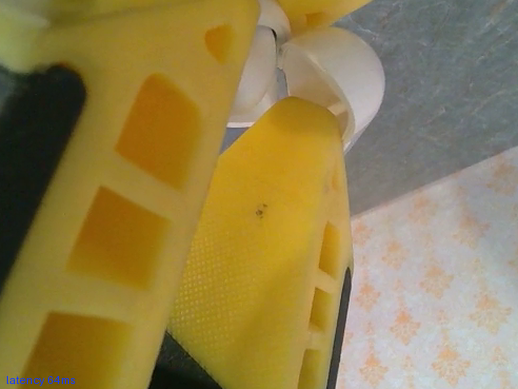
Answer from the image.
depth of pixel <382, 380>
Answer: About 0.701 m.
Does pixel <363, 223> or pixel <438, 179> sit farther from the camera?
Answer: Pixel <363, 223>.
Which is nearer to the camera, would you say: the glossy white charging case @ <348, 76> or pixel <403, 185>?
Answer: The glossy white charging case @ <348, 76>.
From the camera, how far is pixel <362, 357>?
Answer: About 0.747 m.
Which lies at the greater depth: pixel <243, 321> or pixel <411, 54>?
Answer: Pixel <411, 54>.
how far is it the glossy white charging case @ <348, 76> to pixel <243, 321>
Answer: About 0.051 m.
